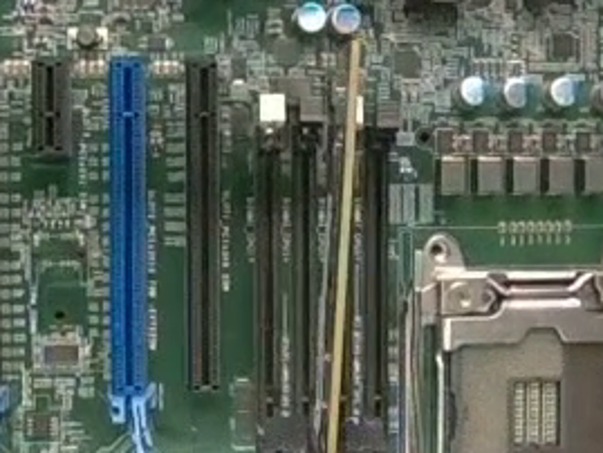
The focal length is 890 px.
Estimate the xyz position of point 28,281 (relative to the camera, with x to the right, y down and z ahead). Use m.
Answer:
(-0.076, 0.015, 0.243)

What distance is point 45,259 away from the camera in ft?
0.797

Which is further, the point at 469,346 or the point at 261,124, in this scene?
the point at 469,346

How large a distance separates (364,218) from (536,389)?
0.071 metres

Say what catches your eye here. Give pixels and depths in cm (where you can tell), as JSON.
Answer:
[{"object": "ram", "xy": [344, 301]}, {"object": "motherboard", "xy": [70, 57], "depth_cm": 23.9}, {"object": "CPU socket", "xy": [534, 380], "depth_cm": 25.9}]

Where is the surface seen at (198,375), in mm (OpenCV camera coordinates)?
(-29, 41, 246)

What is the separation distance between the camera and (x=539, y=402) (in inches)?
10.23

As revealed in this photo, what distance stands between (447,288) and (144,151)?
9.3 cm

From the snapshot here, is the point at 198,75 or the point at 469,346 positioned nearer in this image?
the point at 198,75

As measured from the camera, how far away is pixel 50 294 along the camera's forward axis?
0.244 metres

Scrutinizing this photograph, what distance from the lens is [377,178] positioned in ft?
0.817

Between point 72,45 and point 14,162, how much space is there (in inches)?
1.41

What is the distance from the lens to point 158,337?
0.248 meters

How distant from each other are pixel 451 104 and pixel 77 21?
108 mm

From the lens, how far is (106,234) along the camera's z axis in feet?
0.802

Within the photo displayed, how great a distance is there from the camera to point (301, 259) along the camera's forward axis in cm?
24.9

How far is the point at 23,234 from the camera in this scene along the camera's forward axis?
24.2 cm
